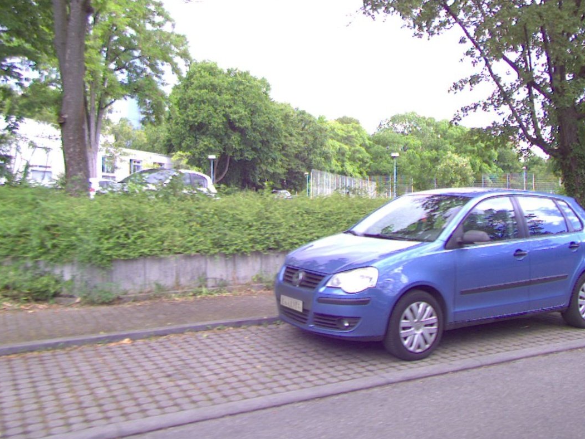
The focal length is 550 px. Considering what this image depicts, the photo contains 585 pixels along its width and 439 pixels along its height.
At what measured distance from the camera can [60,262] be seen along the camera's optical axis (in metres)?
6.64

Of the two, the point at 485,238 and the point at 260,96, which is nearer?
the point at 485,238

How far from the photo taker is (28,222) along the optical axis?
22.1 ft

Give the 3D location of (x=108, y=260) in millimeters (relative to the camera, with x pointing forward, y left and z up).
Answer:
(6714, 2245, -473)

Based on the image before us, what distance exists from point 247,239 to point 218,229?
0.42 m

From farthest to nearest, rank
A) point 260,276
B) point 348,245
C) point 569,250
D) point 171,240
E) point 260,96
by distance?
point 260,96, point 260,276, point 171,240, point 569,250, point 348,245

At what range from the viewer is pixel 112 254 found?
6.69 m

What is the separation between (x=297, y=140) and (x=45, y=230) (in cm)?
7111

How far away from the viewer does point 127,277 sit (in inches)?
267

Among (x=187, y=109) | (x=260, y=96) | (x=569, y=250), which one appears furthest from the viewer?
(x=260, y=96)

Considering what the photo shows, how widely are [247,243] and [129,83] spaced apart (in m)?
27.1

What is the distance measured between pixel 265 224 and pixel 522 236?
12.1 ft

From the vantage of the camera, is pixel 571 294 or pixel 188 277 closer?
pixel 571 294

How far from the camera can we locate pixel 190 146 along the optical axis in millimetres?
55917

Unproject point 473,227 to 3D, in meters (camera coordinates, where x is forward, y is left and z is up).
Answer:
(5.00, -1.65, -0.06)

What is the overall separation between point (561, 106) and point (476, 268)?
361 inches

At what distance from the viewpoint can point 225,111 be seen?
5926cm

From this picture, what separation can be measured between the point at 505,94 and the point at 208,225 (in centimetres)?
799

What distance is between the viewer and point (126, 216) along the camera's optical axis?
7115 millimetres

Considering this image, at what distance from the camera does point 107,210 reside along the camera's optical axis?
727 centimetres

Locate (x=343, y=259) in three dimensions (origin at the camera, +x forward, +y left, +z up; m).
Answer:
(4.85, -0.45, -0.33)

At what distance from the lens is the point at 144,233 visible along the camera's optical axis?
278 inches

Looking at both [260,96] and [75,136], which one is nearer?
[75,136]
